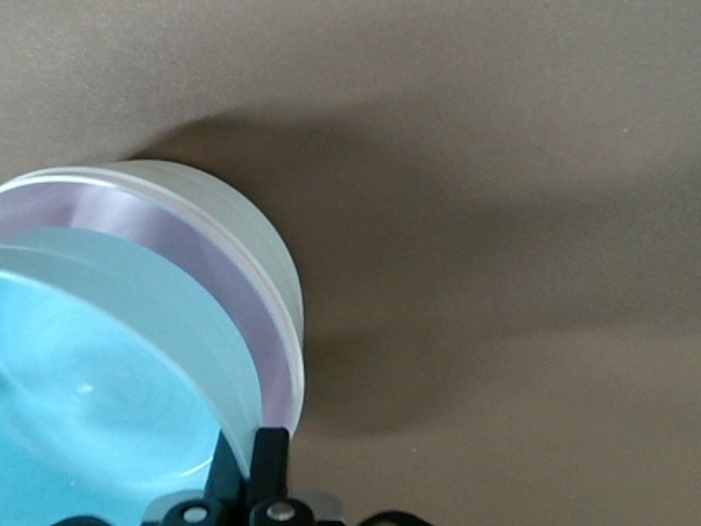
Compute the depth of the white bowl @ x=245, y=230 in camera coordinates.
Looks like 7.2 inches.
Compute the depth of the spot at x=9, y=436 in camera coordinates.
Looks like 7.3 inches.
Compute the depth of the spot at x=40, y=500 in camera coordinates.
Looks like 7.3 inches.
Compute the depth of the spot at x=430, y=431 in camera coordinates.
Looks like 9.3 inches.
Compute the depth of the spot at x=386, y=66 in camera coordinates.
Looks like 7.3 inches.
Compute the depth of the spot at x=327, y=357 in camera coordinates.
Looks like 9.0 inches.
